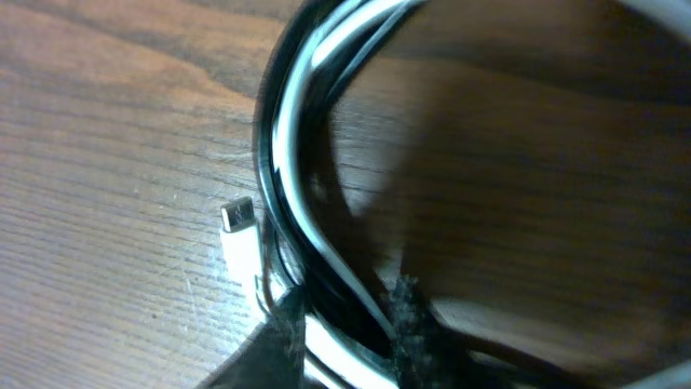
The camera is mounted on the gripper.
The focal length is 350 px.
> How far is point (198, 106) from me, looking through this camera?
101 millimetres.
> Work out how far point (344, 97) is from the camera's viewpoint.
90 millimetres.
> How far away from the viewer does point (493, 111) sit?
84 millimetres.
